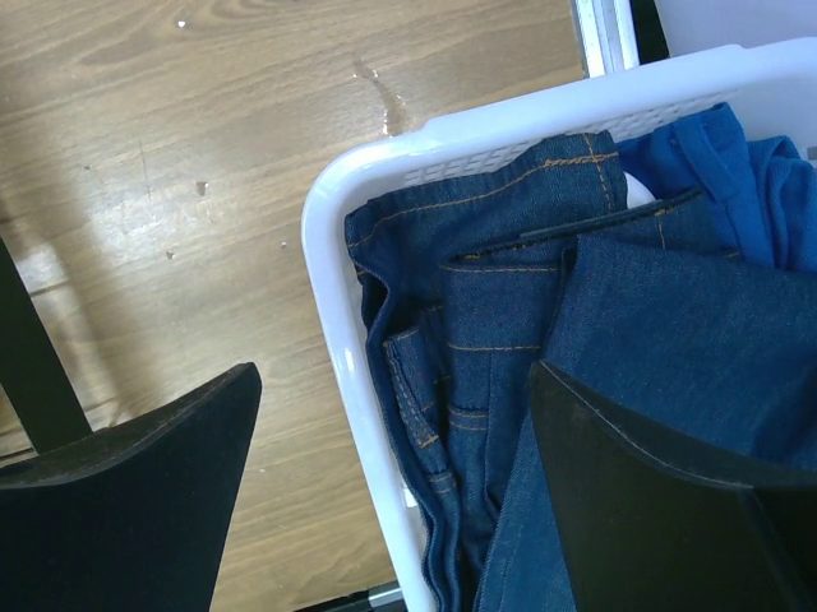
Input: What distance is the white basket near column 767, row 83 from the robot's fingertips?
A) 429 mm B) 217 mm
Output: B
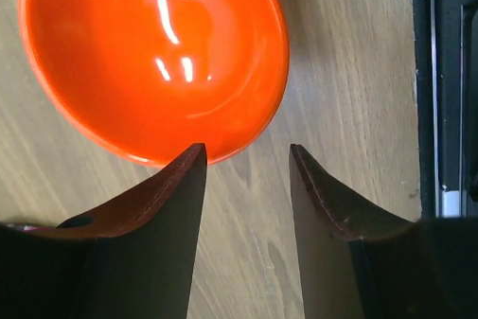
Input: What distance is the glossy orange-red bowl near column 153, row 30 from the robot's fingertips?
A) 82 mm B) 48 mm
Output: A
